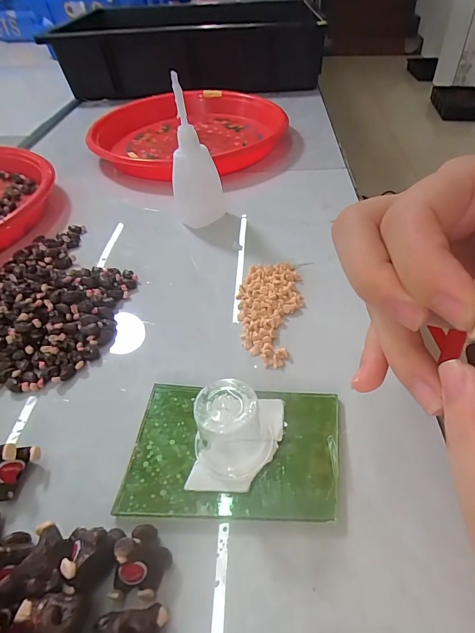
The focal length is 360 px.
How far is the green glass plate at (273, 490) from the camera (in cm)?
18.2
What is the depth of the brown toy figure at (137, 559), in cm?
14.3
